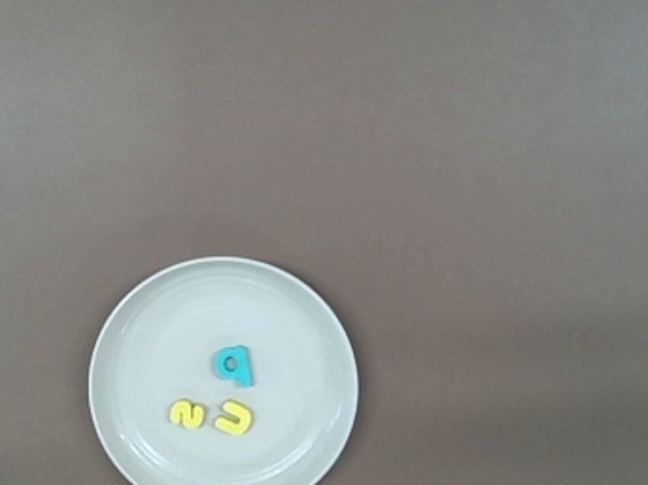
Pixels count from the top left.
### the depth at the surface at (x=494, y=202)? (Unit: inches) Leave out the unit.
21.8

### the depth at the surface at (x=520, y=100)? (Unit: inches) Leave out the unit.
21.7

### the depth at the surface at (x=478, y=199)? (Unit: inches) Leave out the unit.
21.8

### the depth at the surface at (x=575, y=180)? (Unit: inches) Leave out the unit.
21.9

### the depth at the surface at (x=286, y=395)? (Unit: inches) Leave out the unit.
21.6

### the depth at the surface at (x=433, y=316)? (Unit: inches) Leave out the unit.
21.9

